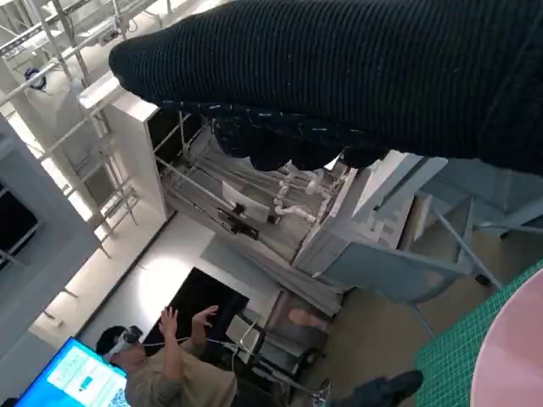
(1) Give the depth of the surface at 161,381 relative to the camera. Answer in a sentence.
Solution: That's 127 cm.
